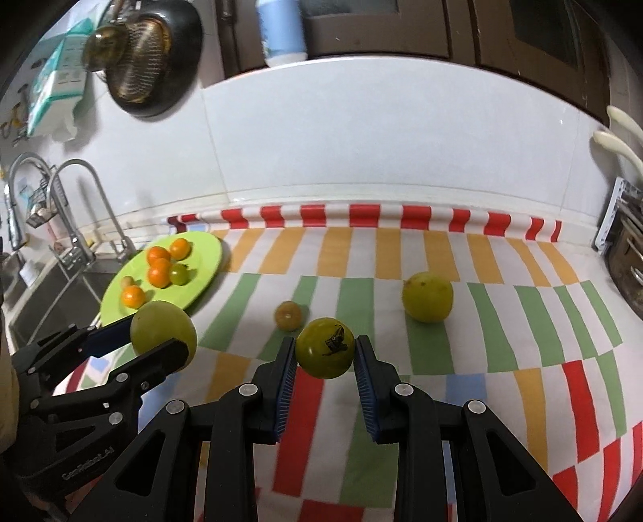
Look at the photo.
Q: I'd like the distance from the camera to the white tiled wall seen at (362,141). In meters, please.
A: 0.295
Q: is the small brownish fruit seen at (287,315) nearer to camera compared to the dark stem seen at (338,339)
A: No.
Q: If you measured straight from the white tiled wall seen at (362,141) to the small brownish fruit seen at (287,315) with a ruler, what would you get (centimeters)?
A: 24.5
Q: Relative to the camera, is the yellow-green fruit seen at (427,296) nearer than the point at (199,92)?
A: Yes.
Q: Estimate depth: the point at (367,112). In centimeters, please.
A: 26.6
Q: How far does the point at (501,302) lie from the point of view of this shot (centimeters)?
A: 22.6
